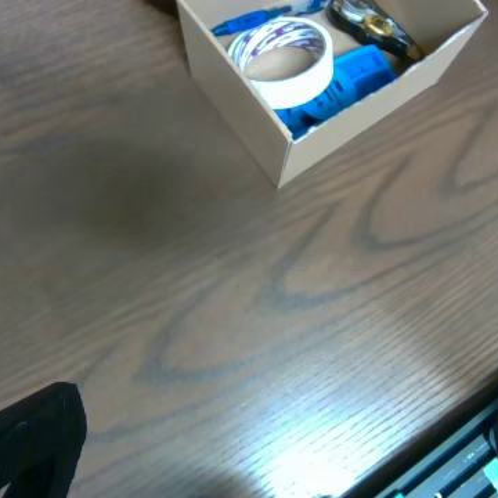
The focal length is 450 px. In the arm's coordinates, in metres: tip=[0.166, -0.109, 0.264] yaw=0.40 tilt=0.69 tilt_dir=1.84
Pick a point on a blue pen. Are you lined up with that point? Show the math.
Blue pen: at (233, 25)
Going straight down, the gripper lands at: (248, 367)
Gap right in the image ~ -0.024 m
Gap up in the image ~ 0.276 m
Image right, in the arm's axes = (cos(yaw), sin(yaw)) = (cos(0.40), sin(0.40)) = (0.921, 0.389)
Image up, in the arm's axes = (-sin(yaw), cos(yaw)) = (-0.389, 0.921)
Move = gap right * image right + gap up * image up = -0.024 * (0.921, 0.389) + 0.276 * (-0.389, 0.921) = (-0.129, 0.245) m
Target = tip + move = (0.166, -0.109) + (-0.129, 0.245) = (0.037, 0.136) m
Distance to move = sqrt((-0.129)**2 + 0.245**2) = 0.277 m
Lined up (within 0.02 m)? 0.277 >= 0.02, so no
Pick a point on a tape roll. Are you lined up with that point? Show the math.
Tape roll: at (288, 32)
Going straight down, the gripper lands at: (248, 367)
Gap right in the image ~ 0.025 m
Gap up in the image ~ 0.291 m
Image right, in the arm's axes = (cos(yaw), sin(yaw)) = (cos(0.40), sin(0.40)) = (0.921, 0.389)
Image up, in the arm's axes = (-sin(yaw), cos(yaw)) = (-0.389, 0.921)
Move = gap right * image right + gap up * image up = 0.025 * (0.921, 0.389) + 0.291 * (-0.389, 0.921) = (-0.090, 0.278) m
Target = tip + move = (0.166, -0.109) + (-0.090, 0.278) = (0.076, 0.169) m
Distance to move = sqrt((-0.090)**2 + 0.278**2) = 0.292 m
Lined up (within 0.02 m)? 0.292 >= 0.02, so no
